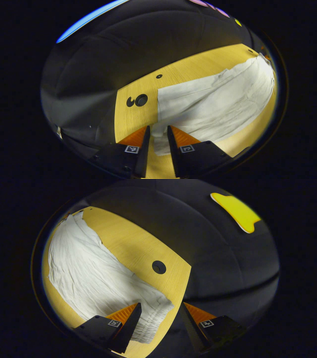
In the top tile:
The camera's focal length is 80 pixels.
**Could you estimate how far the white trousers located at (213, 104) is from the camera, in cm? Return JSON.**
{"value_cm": 16.2}

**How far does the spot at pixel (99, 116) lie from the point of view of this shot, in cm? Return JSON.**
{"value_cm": 35.7}

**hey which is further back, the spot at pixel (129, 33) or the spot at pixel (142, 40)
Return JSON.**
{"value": "spot at pixel (142, 40)"}

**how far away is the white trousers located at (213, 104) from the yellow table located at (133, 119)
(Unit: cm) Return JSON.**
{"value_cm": 24.6}

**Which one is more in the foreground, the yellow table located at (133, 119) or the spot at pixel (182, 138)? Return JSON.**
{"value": "spot at pixel (182, 138)"}

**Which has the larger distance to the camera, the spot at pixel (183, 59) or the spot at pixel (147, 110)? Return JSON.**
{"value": "spot at pixel (183, 59)"}

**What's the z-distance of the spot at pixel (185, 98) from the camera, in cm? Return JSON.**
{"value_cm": 21.4}

